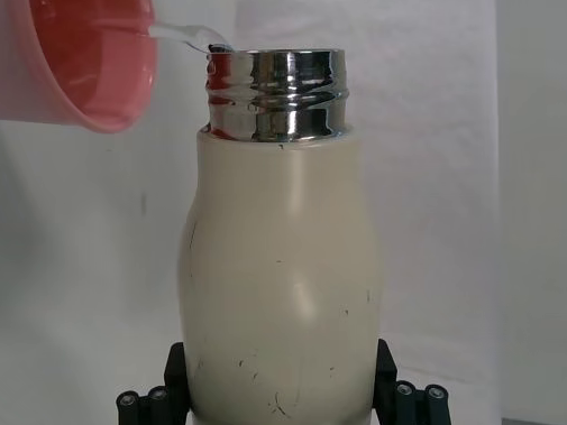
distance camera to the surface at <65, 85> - 0.157 m
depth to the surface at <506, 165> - 0.691 m
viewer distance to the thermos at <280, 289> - 0.122 m
